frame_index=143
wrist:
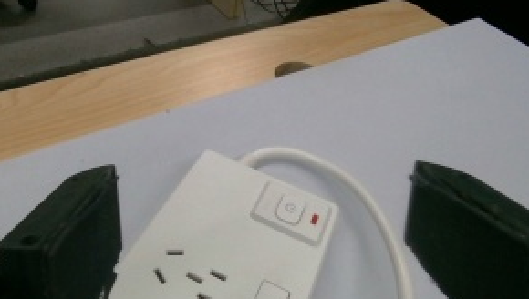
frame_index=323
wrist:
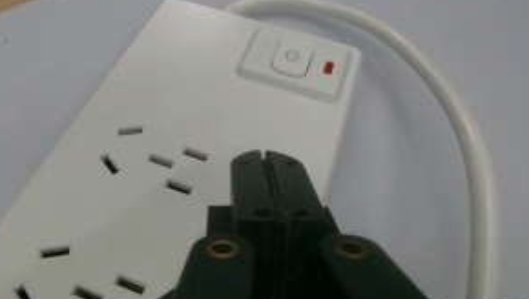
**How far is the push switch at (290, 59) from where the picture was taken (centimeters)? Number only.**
14.9

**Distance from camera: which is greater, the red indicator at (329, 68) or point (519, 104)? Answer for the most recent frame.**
point (519, 104)

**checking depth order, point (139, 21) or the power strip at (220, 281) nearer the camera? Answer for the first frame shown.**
power strip at (220, 281)

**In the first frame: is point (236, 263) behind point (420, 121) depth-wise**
nope

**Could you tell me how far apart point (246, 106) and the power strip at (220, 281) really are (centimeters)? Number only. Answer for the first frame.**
15.9

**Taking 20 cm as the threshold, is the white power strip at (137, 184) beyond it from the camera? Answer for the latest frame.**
nope

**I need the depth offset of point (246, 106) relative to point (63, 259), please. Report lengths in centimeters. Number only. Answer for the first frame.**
24.4

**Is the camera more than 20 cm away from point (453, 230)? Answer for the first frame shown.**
nope

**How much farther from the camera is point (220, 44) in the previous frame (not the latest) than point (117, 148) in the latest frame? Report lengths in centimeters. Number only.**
27.6

